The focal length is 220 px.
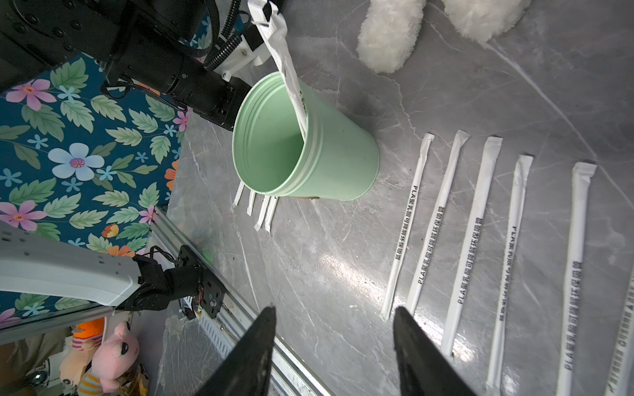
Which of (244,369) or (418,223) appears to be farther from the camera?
(418,223)

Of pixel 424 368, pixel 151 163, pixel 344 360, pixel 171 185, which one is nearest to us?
pixel 424 368

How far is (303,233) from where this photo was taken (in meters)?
0.372

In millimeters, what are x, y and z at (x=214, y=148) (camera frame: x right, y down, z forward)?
(-272, -102, 538)

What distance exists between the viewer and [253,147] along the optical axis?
0.816ft

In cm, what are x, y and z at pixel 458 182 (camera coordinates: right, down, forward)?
(15.1, -1.1, 25.5)

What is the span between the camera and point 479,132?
0.811ft

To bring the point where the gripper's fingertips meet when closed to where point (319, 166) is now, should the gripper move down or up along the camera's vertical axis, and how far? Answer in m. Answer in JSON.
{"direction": "up", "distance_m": 0.073}

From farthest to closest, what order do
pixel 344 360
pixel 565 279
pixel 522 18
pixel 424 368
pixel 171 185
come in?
pixel 171 185 > pixel 344 360 > pixel 522 18 > pixel 565 279 > pixel 424 368

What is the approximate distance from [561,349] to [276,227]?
374 millimetres

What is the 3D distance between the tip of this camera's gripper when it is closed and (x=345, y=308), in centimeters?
25.0

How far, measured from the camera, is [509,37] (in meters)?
0.238

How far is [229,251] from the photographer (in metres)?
0.479

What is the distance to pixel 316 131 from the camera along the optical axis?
188 millimetres

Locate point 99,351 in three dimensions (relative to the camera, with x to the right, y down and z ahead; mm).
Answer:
(-645, 419, 629)

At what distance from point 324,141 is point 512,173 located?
0.645 feet

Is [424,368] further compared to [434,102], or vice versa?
[434,102]

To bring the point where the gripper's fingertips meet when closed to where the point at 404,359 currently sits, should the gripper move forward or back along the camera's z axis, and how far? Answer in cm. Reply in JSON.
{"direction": "back", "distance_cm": 1.9}

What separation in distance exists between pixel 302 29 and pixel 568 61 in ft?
1.230

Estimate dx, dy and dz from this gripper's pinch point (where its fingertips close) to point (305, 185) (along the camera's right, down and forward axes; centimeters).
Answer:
(-2.0, -5.7, 11.1)

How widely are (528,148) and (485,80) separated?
8.4cm

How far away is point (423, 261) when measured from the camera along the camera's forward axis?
0.266m

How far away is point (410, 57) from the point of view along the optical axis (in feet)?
0.967

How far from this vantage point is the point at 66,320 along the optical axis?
0.601 metres

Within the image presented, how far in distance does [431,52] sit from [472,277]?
10.04 inches

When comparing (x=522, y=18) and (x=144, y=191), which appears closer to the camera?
(x=522, y=18)

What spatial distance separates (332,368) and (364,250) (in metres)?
0.172
